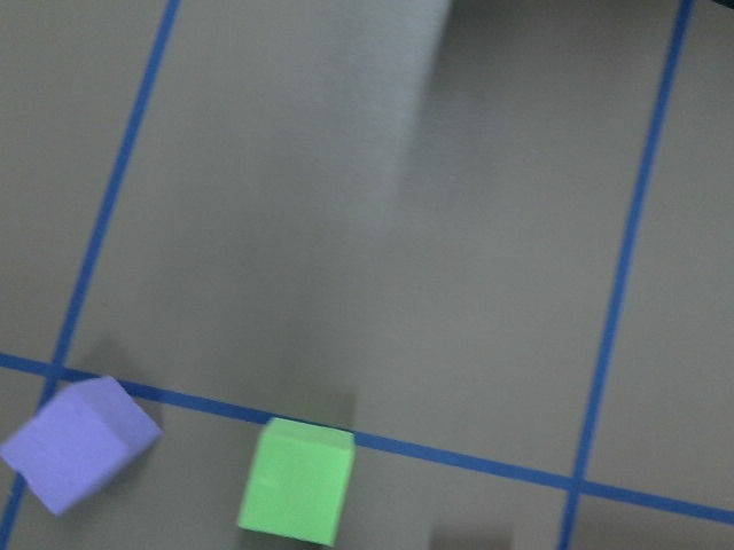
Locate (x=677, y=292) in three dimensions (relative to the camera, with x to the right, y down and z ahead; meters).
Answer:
(0.242, 0.015, 0.412)

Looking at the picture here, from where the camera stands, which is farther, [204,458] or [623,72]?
[623,72]

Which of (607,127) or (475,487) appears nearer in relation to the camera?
(475,487)

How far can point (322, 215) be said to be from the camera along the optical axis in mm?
409

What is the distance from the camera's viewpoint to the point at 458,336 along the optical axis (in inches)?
15.94

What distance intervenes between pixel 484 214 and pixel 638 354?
6.30 inches

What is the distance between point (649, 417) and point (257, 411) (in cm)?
29.8

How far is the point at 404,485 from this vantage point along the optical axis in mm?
395

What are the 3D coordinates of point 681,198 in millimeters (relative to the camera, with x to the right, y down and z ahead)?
(249, -59, 418)

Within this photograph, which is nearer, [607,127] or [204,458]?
[204,458]

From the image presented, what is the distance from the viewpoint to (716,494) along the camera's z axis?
1.316 feet

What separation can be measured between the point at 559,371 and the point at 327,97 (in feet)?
0.92

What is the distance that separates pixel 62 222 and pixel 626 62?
0.46 m

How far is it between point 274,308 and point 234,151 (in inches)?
4.97

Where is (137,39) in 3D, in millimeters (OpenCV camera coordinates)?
(-182, -185, 417)

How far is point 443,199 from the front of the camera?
1.355 ft

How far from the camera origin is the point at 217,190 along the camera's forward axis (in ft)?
1.34

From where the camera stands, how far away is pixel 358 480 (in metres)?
0.39

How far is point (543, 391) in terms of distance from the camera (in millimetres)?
403

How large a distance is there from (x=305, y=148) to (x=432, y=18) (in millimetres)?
148

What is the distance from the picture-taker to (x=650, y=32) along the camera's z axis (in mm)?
430
